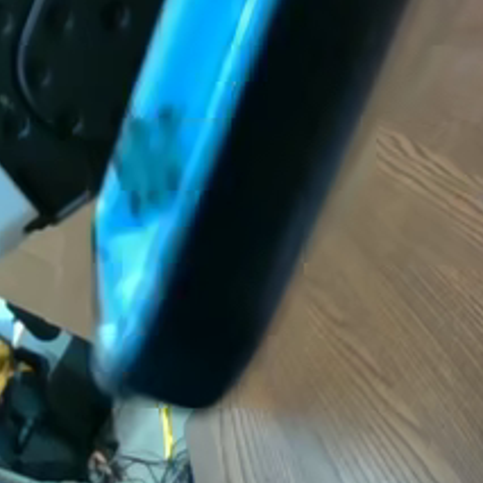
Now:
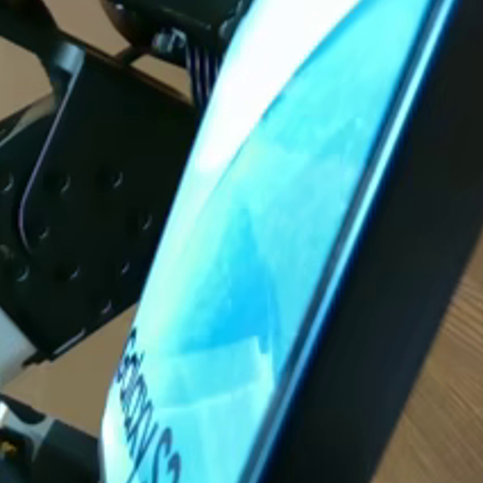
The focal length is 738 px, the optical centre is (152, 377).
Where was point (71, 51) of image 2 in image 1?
moved
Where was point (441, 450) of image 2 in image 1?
[461, 363]
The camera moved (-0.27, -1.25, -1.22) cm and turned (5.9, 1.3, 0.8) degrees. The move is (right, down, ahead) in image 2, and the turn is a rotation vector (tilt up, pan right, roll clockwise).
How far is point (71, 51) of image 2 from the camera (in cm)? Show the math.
Same point in image 1: it moved, so can't triangulate
Depth: about 18.9 cm
